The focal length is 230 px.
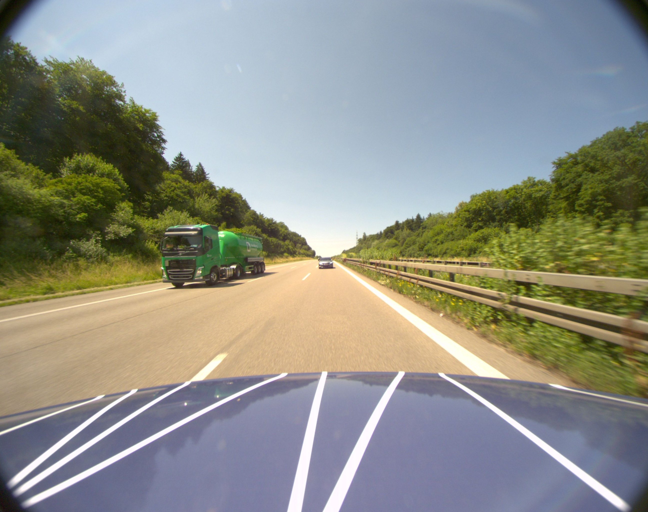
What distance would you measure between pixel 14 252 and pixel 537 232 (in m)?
63.5

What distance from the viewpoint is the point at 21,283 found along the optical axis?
1200 cm

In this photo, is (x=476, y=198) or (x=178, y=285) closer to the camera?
(x=178, y=285)

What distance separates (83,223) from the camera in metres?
19.1

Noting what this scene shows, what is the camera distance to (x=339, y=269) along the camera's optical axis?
1029 inches

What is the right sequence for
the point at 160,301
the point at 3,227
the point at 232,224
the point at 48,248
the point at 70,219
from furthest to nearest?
the point at 232,224, the point at 70,219, the point at 48,248, the point at 3,227, the point at 160,301

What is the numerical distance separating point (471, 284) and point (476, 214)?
60812mm

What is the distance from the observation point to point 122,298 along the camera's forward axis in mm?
10781

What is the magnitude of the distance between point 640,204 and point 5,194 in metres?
84.5

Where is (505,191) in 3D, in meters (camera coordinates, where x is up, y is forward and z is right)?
(15.81, 53.80, 42.57)

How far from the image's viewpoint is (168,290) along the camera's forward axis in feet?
42.8

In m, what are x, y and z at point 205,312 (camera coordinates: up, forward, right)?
(-1.75, 7.43, -3.91)

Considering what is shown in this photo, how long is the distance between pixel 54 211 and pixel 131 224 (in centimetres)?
638

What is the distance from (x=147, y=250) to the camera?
22.8 m

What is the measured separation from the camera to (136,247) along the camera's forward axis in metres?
22.2

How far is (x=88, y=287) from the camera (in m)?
14.3

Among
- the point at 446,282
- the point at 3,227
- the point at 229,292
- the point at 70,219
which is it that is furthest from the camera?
the point at 70,219

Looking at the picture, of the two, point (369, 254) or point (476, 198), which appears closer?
point (369, 254)

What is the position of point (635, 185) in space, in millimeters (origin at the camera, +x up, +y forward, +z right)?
(11074, 34479, 47058)

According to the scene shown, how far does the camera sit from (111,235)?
19.9 meters

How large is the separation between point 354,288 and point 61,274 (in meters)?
18.5

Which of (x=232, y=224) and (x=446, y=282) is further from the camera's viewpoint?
(x=232, y=224)

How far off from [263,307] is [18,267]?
16.3 meters
